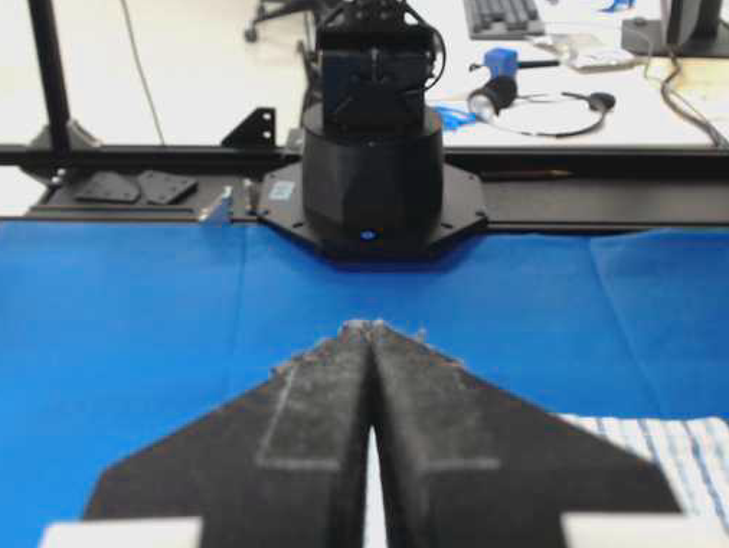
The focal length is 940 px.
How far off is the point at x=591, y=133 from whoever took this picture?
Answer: 44.1 inches.
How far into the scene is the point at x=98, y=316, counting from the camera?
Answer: About 27.8 inches.
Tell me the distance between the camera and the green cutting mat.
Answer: This image doesn't seem to have a green cutting mat in it.
